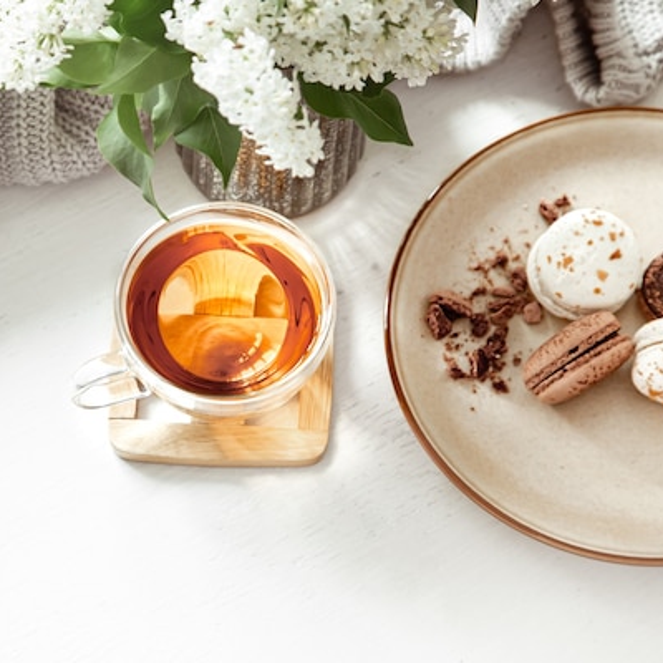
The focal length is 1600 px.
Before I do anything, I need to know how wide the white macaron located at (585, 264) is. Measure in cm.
4.9 cm
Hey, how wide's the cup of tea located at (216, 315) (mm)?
91 mm
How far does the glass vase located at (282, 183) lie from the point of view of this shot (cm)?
68.8 cm
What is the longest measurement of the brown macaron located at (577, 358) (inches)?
1.8 in
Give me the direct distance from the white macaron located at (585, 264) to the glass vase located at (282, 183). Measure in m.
0.131 m
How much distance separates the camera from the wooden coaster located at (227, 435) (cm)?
68.9 cm
